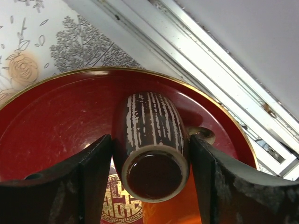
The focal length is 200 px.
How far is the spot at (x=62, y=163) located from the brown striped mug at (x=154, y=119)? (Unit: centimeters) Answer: Approximately 6.1 centimeters.
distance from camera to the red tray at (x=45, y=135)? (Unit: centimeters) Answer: Roughly 20.3 centimeters.
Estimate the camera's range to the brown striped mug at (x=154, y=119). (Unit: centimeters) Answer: The camera is 13.0 centimeters from the brown striped mug at (x=154, y=119).
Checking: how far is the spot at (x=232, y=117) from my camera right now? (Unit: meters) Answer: Looks like 0.181 meters.
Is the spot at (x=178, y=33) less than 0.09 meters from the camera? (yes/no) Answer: no
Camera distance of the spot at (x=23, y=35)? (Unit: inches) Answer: Roughly 7.0 inches.
